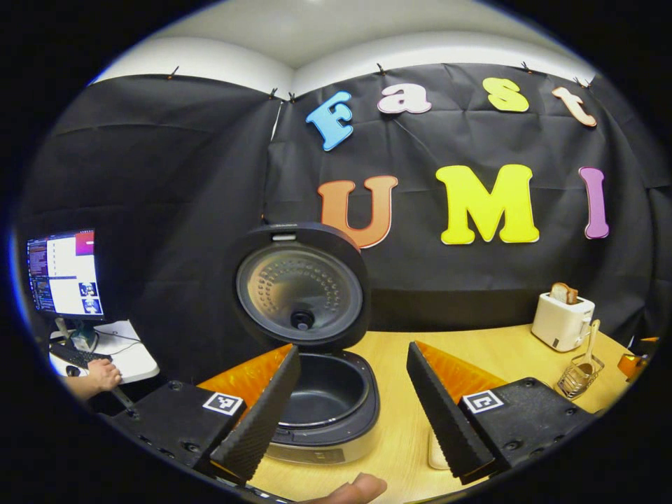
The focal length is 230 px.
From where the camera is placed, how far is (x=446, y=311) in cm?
62.5

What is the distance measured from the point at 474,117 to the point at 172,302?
1331mm

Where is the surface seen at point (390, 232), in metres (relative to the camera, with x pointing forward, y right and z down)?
(0.700, 0.177, -0.071)

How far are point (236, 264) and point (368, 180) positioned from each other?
59.3cm

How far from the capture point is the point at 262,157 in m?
0.915

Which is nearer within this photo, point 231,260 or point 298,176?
point 231,260

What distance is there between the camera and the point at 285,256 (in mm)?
298

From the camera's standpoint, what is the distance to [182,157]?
64.8 centimetres

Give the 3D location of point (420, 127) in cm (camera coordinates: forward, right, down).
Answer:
(62.3, 28.2, -49.7)

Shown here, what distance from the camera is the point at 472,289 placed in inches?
22.64

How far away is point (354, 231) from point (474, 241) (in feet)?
1.310

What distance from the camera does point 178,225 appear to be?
2.268ft

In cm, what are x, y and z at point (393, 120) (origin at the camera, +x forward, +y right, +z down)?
(68.2, 20.0, -56.4)

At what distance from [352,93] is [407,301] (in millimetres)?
1005

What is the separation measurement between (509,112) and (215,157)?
3.763ft

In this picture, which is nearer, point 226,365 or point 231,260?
point 231,260

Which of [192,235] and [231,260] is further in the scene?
[192,235]

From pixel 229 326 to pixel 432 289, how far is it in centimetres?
79.6

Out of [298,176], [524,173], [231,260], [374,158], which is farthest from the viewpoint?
[298,176]

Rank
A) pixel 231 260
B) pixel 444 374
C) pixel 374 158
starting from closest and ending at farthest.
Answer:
pixel 444 374 → pixel 231 260 → pixel 374 158

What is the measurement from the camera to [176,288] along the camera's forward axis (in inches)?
26.98

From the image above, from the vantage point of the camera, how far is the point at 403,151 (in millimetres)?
674

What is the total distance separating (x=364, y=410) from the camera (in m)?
0.191
